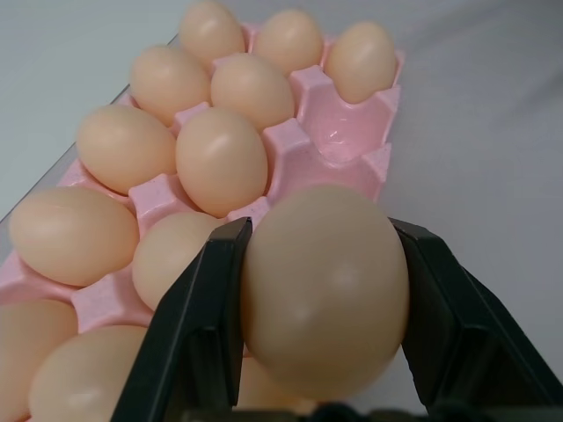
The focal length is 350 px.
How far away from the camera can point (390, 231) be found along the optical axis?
0.259 feet

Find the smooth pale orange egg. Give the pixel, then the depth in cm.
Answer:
(325, 286), 6.8 cm

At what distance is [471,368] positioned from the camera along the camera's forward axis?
6.4 centimetres

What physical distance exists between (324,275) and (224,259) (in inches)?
0.80

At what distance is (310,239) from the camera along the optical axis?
7.4cm

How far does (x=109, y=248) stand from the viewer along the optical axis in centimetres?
12.0

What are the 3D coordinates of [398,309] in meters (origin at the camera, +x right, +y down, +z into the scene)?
(0.024, 0.020, 0.072)

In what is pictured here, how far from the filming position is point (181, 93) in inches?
5.99

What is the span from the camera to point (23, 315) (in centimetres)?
11.0

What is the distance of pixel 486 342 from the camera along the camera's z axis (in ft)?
0.20

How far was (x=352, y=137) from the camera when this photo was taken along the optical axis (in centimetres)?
16.9

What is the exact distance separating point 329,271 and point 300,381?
0.081 ft

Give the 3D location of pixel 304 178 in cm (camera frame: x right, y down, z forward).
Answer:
(0.9, -1.4, 14.4)

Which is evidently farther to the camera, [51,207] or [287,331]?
[51,207]

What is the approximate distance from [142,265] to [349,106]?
121mm

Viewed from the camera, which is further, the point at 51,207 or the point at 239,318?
the point at 51,207

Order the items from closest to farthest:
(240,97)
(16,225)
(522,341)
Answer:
(522,341)
(16,225)
(240,97)

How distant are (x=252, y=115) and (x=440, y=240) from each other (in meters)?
0.10
